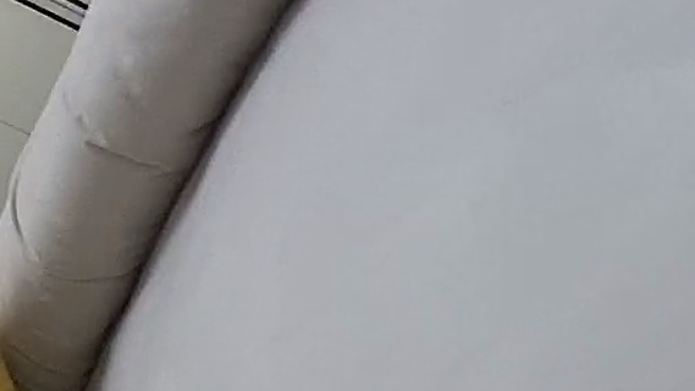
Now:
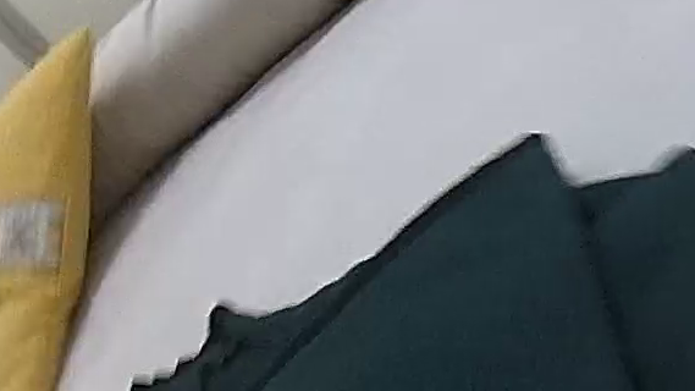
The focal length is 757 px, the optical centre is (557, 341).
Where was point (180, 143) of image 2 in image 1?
[103, 337]
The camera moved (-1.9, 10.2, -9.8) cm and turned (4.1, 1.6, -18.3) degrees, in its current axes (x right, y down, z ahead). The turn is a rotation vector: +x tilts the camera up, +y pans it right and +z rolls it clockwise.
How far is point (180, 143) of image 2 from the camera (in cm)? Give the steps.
Match in image 1: (103, 337)
Lens distortion: too large to triangulate
Depth ~ 63.3 cm
